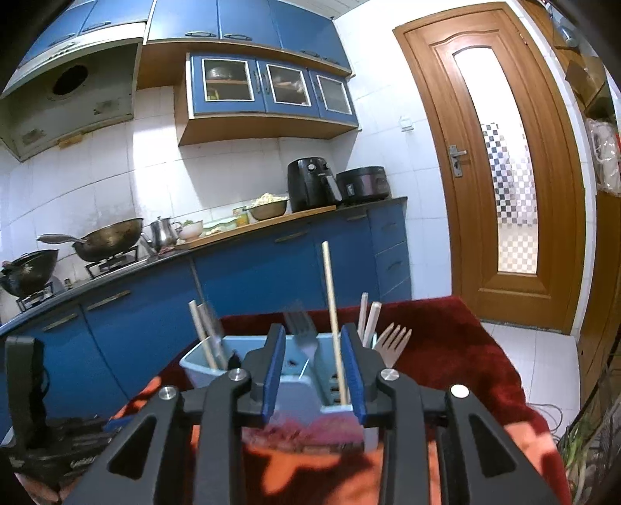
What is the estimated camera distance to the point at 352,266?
3.576ft

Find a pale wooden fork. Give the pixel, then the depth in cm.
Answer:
(394, 342), 17.8 cm

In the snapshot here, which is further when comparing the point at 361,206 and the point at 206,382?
the point at 361,206

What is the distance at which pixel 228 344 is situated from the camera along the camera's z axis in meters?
0.25

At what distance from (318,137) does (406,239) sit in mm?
926

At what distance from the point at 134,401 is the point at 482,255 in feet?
5.03

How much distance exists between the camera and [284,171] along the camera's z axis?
1392 millimetres

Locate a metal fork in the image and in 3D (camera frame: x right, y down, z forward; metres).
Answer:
[302, 330], at (-0.009, 0.058, 0.221)

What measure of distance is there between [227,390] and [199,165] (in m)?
1.28

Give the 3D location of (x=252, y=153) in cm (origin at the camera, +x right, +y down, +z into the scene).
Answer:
(-34.3, -67.9, 124.7)

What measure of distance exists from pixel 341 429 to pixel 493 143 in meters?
1.38

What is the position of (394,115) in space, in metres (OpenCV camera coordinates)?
(0.516, -0.951, 1.180)

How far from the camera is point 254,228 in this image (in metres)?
0.73

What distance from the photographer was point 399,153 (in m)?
1.27

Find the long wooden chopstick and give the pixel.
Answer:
(333, 311)

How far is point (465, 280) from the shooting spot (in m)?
1.20

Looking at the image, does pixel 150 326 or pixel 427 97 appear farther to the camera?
pixel 427 97

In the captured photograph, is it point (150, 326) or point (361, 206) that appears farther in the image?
point (361, 206)

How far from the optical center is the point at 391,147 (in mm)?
1289

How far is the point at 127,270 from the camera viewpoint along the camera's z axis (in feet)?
1.65
